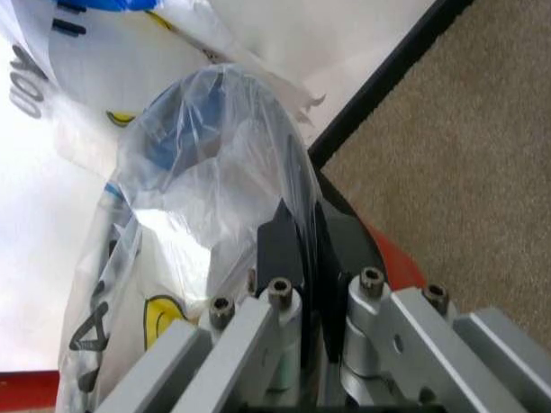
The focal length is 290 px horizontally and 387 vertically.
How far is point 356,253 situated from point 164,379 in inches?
2.57

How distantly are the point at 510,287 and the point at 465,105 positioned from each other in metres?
0.198

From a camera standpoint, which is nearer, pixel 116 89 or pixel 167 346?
pixel 167 346

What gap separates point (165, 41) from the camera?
28.7 centimetres

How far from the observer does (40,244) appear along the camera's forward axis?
1.620 ft

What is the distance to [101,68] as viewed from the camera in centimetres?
23.7

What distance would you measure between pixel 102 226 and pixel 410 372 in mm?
205

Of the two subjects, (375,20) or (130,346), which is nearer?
(130,346)

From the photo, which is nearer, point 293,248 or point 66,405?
point 293,248

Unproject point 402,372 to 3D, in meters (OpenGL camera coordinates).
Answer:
(0.033, -0.032, -0.074)

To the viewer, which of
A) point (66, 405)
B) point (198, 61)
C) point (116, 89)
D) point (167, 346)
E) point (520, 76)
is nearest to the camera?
point (167, 346)

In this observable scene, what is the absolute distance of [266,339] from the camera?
0.242 ft

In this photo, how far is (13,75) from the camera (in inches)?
11.56

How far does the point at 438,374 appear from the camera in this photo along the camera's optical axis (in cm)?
6.1

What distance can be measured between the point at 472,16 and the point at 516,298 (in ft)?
1.011

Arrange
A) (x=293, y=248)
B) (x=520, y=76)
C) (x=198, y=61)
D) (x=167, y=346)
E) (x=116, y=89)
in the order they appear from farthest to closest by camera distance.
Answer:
1. (x=520, y=76)
2. (x=198, y=61)
3. (x=116, y=89)
4. (x=293, y=248)
5. (x=167, y=346)

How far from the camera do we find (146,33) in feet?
0.901

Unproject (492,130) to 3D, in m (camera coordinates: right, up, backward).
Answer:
(0.297, 0.077, -0.400)

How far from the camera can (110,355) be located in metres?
0.176

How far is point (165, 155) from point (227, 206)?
5.4 cm

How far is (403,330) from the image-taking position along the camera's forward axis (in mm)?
73

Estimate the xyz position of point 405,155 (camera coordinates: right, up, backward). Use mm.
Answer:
(213, 63, -479)

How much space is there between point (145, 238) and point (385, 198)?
0.406 m
